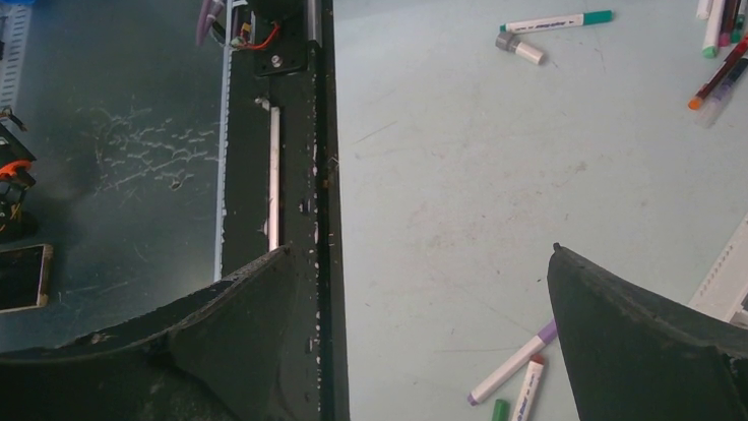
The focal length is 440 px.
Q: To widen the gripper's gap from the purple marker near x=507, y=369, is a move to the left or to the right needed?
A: left
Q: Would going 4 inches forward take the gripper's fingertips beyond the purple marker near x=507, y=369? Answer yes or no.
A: yes
